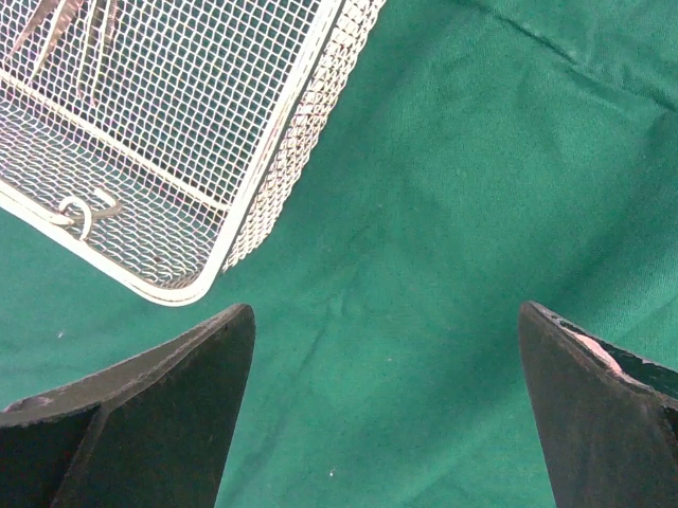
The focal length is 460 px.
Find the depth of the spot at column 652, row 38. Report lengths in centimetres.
17.5

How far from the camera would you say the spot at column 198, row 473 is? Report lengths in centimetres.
10.9

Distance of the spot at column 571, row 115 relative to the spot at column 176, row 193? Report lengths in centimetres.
20.8

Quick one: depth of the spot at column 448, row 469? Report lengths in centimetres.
26.2

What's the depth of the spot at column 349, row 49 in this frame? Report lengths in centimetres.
19.5

